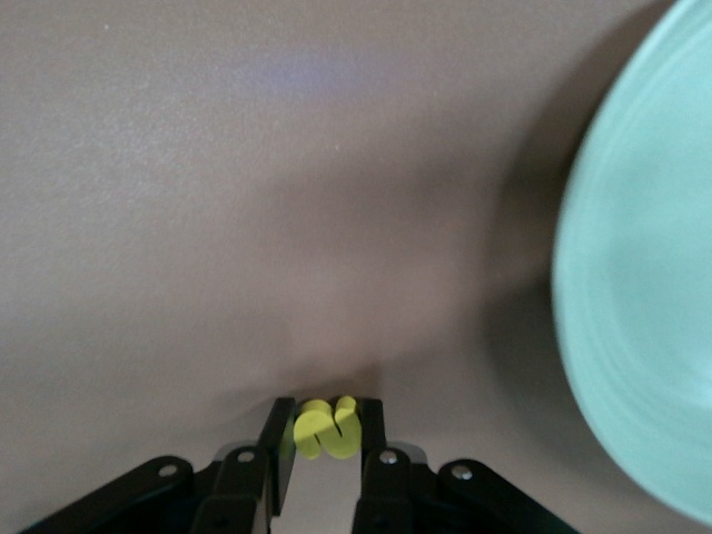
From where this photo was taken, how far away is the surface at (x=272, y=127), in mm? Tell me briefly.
In camera coordinates, the surface at (x=272, y=127) has a depth of 138 mm.
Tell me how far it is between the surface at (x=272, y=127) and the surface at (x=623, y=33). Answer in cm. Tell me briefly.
The distance separating the surface at (x=272, y=127) and the surface at (x=623, y=33) is roughly 11.3 cm.
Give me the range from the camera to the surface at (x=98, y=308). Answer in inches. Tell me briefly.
The distance between the lens and the surface at (x=98, y=308) is 6.0 in.
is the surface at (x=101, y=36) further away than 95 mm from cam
yes
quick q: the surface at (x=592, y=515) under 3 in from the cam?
no
